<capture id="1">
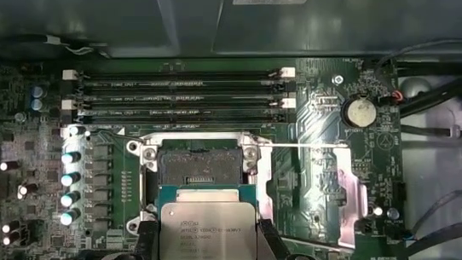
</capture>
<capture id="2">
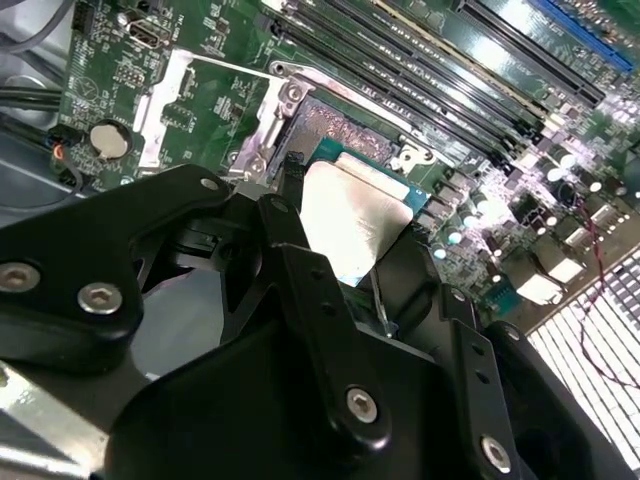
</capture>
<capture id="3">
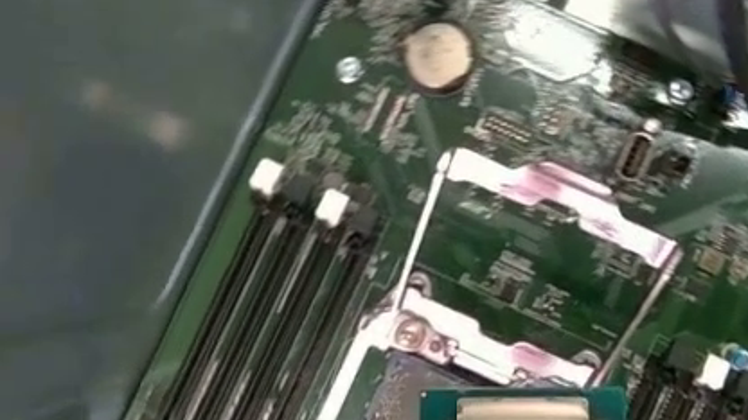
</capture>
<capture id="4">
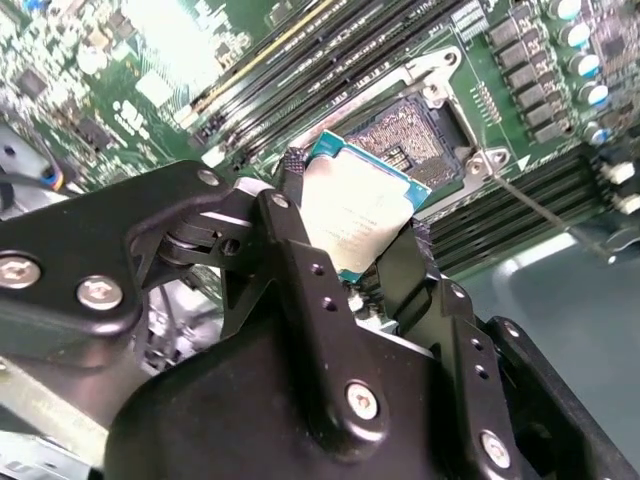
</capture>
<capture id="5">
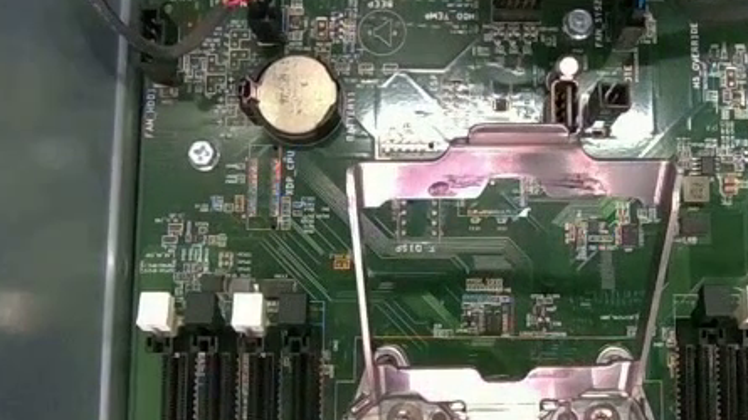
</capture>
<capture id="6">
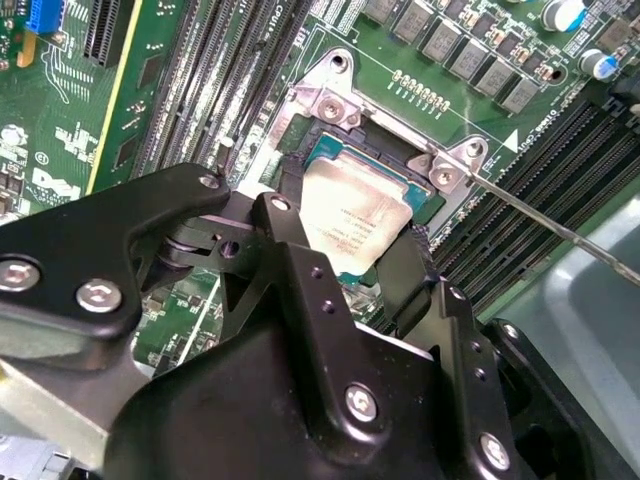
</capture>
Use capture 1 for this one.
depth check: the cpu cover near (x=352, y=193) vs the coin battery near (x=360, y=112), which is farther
The coin battery.
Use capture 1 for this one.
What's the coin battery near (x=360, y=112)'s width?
23 millimetres.
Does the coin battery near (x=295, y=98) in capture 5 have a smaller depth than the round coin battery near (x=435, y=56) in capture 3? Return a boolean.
True
